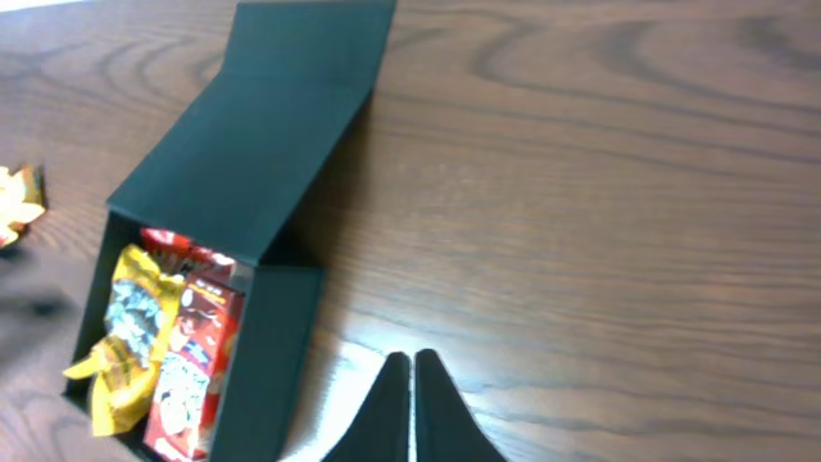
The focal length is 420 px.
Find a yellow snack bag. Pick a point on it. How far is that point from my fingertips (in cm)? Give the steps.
Where the fingertips would meet: pixel (405, 381), depth: about 9.5 cm
Yellow snack bag: pixel (123, 359), depth: about 37.6 cm
Ahead = object depth - fingertip depth = 37.6 - 9.5 = 28.1 cm
Right of the fingertips: about -25.8 cm
Down from the fingertips: about 8.5 cm
Straight-line distance = sqrt(ahead^2 + right^2 + down^2) = sqrt(28.1^2 + (-25.8)^2 + 8.5^2) = 39.1 cm
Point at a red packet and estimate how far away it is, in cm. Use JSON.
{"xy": [203, 333], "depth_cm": 30.8}
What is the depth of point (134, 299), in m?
0.36
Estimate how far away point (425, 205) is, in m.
0.33
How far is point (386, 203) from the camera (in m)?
0.34
